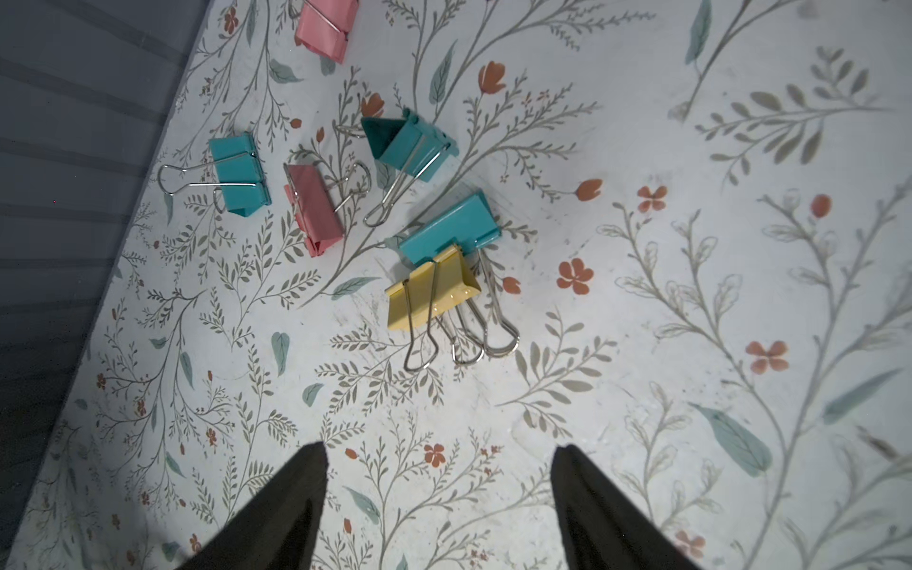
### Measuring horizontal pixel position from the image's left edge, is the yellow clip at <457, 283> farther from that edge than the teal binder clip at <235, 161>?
Yes

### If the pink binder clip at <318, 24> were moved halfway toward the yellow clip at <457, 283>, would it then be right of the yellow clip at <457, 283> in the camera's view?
No

